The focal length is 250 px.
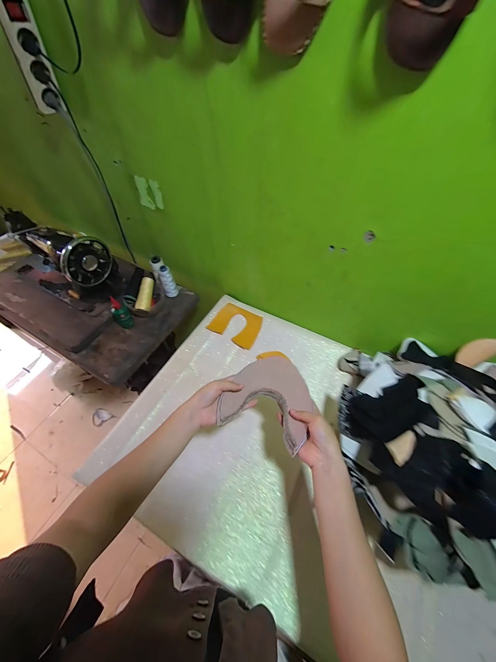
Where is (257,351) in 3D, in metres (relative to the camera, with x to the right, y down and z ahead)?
(0.027, 0.059, 0.727)

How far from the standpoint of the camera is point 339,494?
0.34m

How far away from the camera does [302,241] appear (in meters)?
0.56

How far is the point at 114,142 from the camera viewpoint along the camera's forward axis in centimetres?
61.6

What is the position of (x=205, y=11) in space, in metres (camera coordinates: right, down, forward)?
(-0.061, -0.455, 0.350)

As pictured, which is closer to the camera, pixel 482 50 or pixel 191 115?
pixel 482 50

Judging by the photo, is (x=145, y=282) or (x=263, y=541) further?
(x=145, y=282)

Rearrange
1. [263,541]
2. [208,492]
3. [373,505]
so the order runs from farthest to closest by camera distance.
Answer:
1. [208,492]
2. [263,541]
3. [373,505]

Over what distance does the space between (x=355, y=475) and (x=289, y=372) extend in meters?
0.20

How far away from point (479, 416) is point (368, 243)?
0.34 metres

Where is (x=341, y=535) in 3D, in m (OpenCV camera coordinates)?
(0.123, 0.267, 0.321)

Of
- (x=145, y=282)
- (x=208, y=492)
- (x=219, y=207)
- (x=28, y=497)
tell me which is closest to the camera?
(x=208, y=492)

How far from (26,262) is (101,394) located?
33.06 inches

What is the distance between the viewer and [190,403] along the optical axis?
1.363 feet

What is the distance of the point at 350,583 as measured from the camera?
11.60 inches

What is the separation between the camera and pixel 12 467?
3.874 ft

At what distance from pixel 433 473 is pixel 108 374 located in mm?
737

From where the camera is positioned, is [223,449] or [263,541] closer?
[263,541]

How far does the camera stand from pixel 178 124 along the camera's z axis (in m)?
0.51

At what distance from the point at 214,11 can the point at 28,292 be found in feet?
2.89

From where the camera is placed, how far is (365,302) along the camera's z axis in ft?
1.88

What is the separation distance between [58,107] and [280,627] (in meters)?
1.12

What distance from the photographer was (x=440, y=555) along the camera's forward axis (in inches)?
13.74
